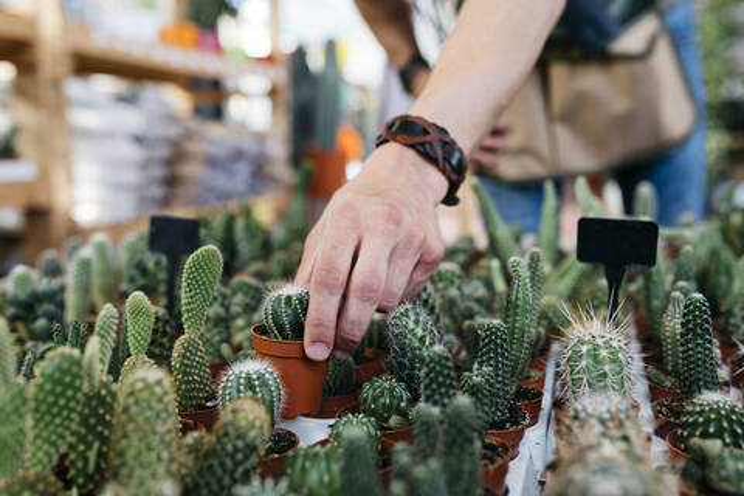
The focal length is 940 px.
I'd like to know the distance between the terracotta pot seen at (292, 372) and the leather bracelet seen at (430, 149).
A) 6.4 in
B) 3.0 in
A
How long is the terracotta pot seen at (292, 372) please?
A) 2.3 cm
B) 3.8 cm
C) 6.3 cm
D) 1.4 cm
C
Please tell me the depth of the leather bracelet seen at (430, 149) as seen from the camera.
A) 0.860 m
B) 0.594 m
B
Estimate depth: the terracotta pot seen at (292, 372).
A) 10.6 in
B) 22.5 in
B
